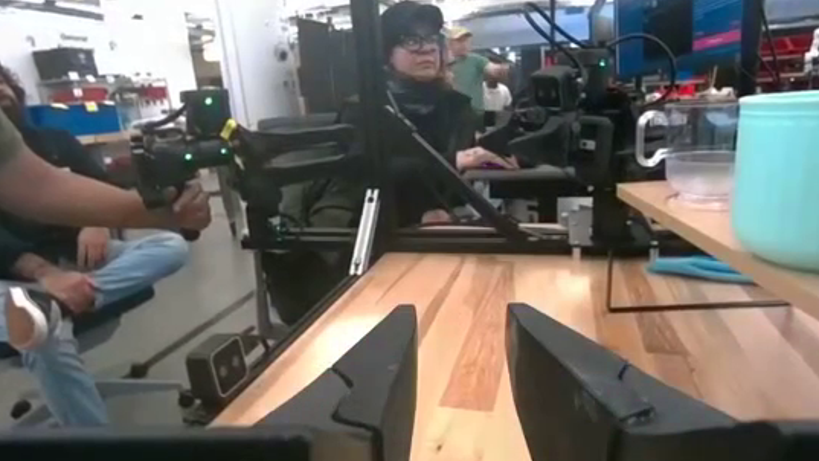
Prompt: What lateral offset separates the turquoise mug from the gripper's fingertips?
Response: 18 cm right

Prompt: Range to the turquoise mug?
Response: Approximately 23 cm

